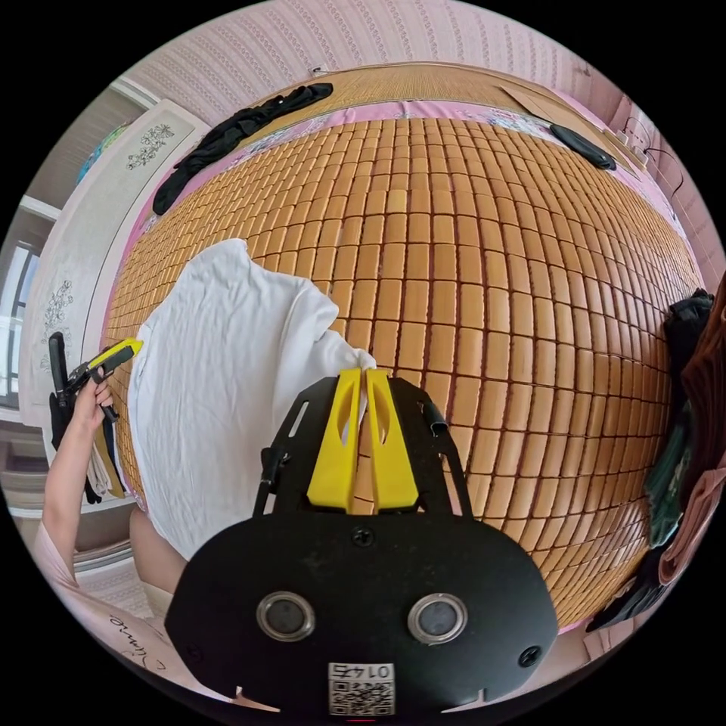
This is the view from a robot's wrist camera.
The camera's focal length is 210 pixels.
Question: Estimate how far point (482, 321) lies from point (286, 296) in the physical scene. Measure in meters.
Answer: 0.187 m

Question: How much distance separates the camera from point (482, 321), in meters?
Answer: 0.155 m

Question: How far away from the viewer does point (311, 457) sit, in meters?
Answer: 0.069 m

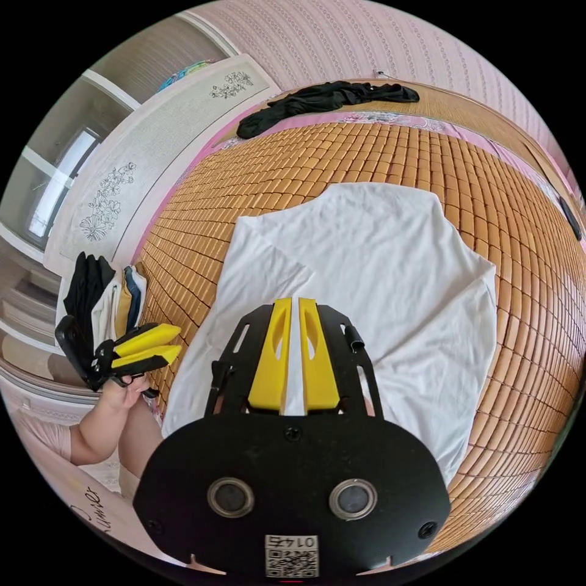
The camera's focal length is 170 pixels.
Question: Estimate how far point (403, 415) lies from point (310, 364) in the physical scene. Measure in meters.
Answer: 0.132 m

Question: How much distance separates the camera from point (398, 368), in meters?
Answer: 0.134 m

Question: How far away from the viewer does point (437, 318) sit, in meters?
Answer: 0.131 m

